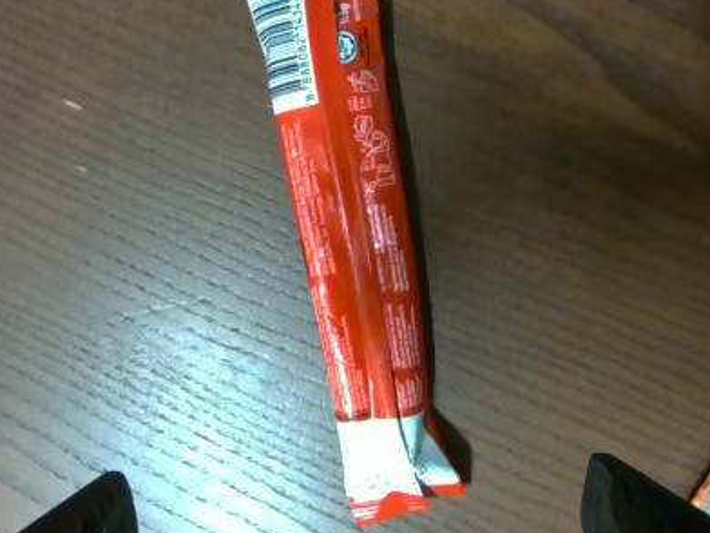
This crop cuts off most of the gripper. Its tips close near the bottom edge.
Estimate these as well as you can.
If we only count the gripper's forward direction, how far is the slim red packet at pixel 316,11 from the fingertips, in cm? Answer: roughly 8.6 cm
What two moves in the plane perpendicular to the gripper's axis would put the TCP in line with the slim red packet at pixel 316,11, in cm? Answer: left: 0.7 cm, then up: 7.6 cm
